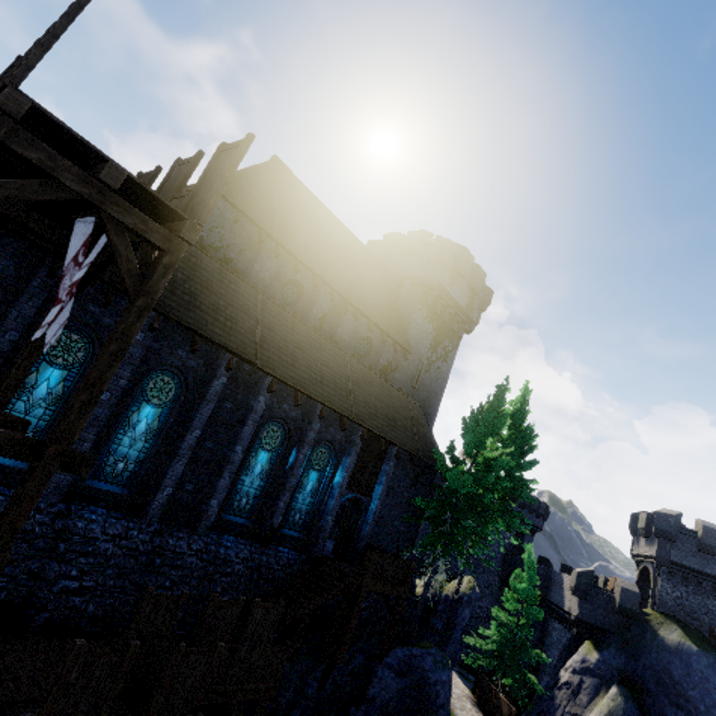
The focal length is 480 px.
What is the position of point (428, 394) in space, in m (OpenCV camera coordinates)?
(4.90, 2.40, 32.70)

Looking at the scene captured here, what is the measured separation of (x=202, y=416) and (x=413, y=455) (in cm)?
1276

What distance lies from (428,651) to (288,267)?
1804cm

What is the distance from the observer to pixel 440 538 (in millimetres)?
24123

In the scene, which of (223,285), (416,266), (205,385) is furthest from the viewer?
(416,266)

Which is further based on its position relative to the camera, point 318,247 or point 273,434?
point 318,247

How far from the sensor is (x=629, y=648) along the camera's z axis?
31.9m

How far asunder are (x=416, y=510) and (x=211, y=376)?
1540 cm

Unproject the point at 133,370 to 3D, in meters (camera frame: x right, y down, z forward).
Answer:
(-6.69, 0.31, 15.18)

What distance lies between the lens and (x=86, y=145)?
7577mm

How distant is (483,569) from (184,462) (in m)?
41.9

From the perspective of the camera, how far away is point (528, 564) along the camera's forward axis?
35.5 meters

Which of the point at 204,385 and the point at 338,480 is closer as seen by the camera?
the point at 204,385

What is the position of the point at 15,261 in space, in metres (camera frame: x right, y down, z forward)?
(-8.83, -2.55, 13.16)

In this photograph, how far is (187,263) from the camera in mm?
17420

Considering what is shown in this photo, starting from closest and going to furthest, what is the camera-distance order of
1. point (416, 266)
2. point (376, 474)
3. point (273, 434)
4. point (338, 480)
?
point (273, 434) < point (338, 480) < point (376, 474) < point (416, 266)

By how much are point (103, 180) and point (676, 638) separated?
39.9 m

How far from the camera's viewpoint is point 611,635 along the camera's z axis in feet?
110

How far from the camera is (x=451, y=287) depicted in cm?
3250

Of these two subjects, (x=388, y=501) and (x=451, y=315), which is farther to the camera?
(x=451, y=315)

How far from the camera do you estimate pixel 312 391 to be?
67.4ft

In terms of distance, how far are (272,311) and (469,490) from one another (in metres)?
12.8

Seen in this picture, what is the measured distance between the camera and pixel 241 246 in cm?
2126
